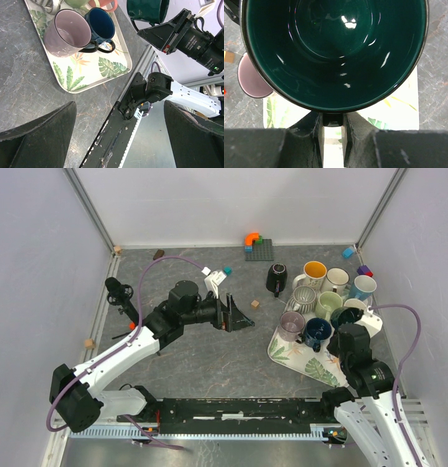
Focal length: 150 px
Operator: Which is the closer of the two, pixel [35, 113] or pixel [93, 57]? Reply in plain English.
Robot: Measured from the camera, the closer of pixel [35, 113] and pixel [93, 57] is pixel [35, 113].
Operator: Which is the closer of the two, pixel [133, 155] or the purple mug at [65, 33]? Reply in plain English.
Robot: Measured from the camera, the closer of pixel [133, 155] and the purple mug at [65, 33] is the purple mug at [65, 33].
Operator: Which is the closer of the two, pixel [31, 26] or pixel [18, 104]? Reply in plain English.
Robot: Measured from the camera, the closer of pixel [31, 26] and pixel [18, 104] is pixel [18, 104].
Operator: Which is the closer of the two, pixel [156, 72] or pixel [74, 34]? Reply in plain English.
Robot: Measured from the camera, the closer of pixel [156, 72] and pixel [74, 34] is pixel [74, 34].
